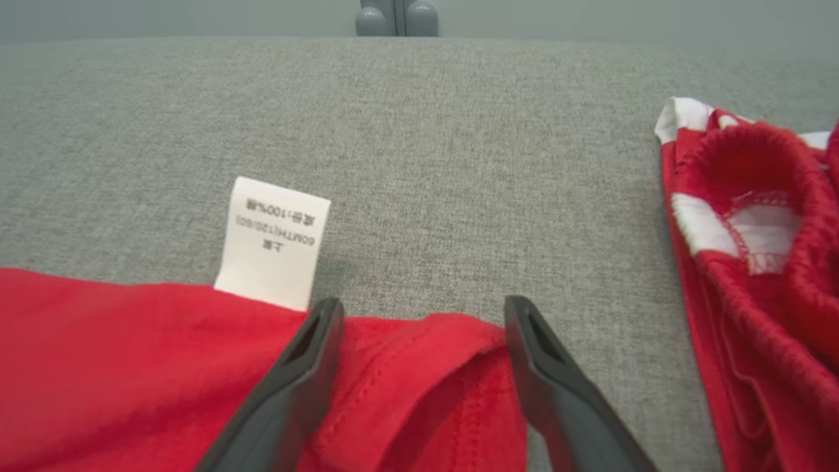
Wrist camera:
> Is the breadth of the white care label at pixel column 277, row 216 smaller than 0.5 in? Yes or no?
no
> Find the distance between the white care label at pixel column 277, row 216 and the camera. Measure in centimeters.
Roughly 10 cm from the viewpoint.
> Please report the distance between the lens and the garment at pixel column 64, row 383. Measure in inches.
Its depth is about 4 in.
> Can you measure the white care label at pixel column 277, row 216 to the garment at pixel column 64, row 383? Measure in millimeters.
I get 69 mm.
